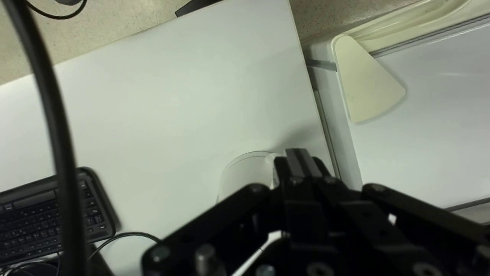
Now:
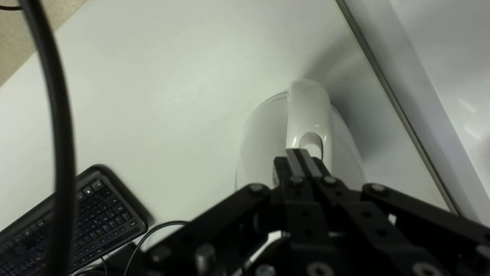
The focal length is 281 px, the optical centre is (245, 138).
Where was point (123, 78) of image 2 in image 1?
[136, 104]
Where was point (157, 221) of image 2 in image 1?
[123, 229]
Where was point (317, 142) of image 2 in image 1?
hidden
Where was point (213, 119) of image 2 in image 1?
[201, 156]
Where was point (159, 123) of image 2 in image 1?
[155, 147]
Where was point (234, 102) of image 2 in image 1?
[221, 147]
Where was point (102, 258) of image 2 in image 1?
[57, 253]
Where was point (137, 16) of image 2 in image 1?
[165, 62]
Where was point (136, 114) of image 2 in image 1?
[137, 135]
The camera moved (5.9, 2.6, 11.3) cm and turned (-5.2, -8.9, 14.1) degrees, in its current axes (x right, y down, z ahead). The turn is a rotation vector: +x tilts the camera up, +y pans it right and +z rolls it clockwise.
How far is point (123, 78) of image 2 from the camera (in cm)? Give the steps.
Same point in image 1: (136, 104)
Lens distortion: small
With the camera's turn undone = (136, 104) rotated by (5.2, 8.9, -14.1) degrees = (175, 102)
Parallax in x = 175 - 123 = 52 px
Pixels from centre = 175 - 245 = -70 px
Depth = (focal length * move right - pixels from centre * move ahead) / parallax = (281 * 5.9 - (-70) * 11.3) / 52 = (1657.9 - (-791)) / 52 = 2448.9 / 52 = 47.1 cm
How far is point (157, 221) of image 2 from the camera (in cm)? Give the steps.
Same point in image 1: (123, 229)
Lens distortion: small
With the camera's turn undone = (123, 229) rotated by (5.2, 8.9, -14.1) degrees = (195, 218)
Parallax in x = 195 - 157 = 38 px
Pixels from centre = 195 - 245 = -50 px
Depth = (focal length * move right - pixels from centre * move ahead) / parallax = (281 * 5.9 - (-50) * 11.3) / 38 = (1657.9 - (-565)) / 38 = 2222.9 / 38 = 58.5 cm
